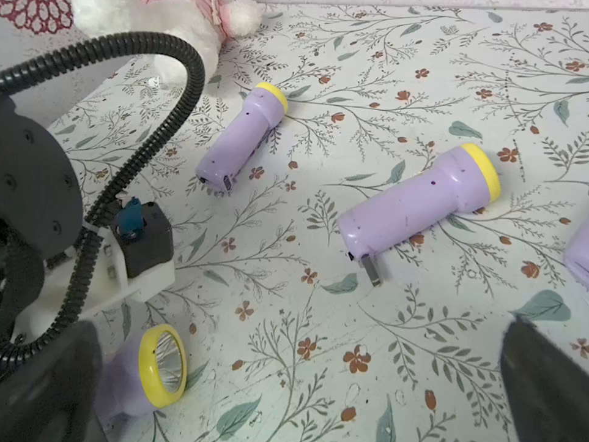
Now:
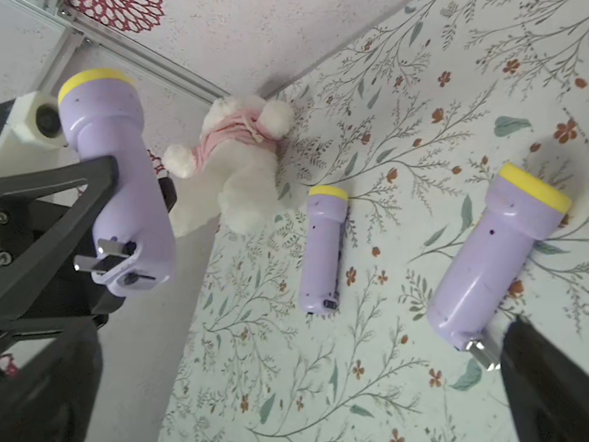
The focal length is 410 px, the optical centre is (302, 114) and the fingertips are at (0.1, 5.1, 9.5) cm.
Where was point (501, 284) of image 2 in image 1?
[414, 228]
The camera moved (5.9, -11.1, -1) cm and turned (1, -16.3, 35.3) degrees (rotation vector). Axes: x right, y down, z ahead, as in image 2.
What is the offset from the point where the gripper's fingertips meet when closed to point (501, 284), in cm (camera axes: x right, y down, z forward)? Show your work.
In image 1: (414, 228)
Lens distortion: small
Without the rotation = (414, 228) rotated by (-1, 16.3, -35.3) degrees = (606, 115)
Parallax in y = 115 − 284 = -169 px
Pixels from centre = 115 − 114 = 1 px
Depth = (focal length × move down − pixels from centre × move ahead) / parallax = (410 × (-11.1) − 1 × (-1)) / (-169) = (-4551 − (-1)) / (-169) = -4550 / (-169) = 26.9 cm
Right of the camera ≈ 13.1 cm
Down from the camera ≈ 10.4 cm
Offset = (right, down, depth) − fingertips = (13.1, 10.4, 26.9) − (0.1, 5.1, 9.5) = (13.0, 5.3, 17.4) cm
Would closing now pinch that exact spot? no
